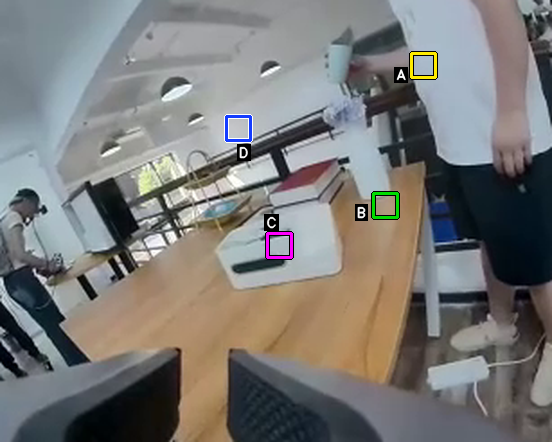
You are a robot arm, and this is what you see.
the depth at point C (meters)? From the lens, point C is about 0.52 m away.
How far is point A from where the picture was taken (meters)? The z-distance from the camera to point A is 0.61 m.
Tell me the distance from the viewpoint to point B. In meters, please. Point B lies at roughly 0.71 m from the camera.
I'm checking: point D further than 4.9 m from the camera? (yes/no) Yes.
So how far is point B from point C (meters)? The real-world distance between point B and point C is approximately 0.34 m.
